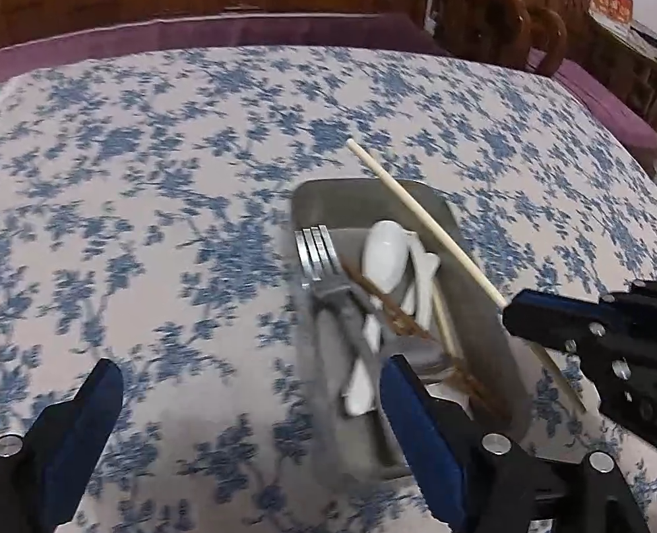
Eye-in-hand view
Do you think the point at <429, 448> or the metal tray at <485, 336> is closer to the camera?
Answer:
The point at <429, 448>, it seems.
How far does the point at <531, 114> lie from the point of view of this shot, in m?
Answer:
0.576m from the camera.
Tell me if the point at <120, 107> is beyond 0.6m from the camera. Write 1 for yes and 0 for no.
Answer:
0
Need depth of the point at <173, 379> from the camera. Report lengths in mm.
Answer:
Roughly 237mm from the viewpoint.
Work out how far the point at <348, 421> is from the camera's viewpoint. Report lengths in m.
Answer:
0.239m.
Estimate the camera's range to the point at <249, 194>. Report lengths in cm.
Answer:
35.3cm, roughly.
